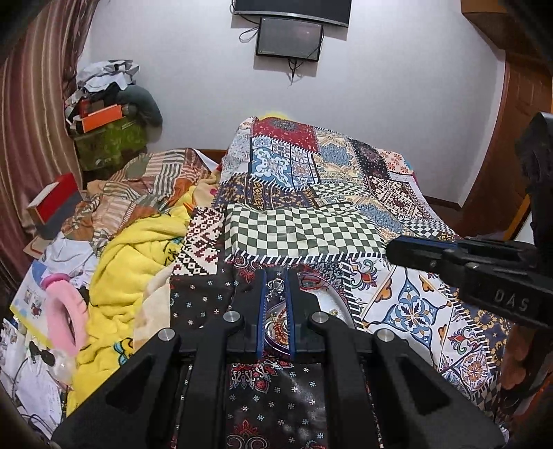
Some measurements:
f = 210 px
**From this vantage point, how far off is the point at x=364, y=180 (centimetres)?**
65.8 cm

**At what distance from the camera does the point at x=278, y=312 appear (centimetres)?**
20.7 cm

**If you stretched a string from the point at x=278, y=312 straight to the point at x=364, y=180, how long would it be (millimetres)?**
583 mm

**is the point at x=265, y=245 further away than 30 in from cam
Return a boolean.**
false

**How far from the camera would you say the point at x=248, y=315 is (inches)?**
3.3 in

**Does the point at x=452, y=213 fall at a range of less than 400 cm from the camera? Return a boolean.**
true

